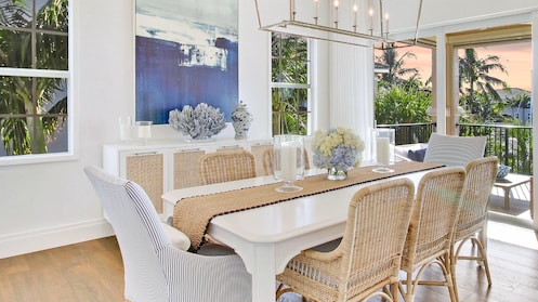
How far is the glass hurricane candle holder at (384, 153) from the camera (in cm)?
296.1
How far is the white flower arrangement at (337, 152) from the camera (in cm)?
249.0
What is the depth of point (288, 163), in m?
2.28
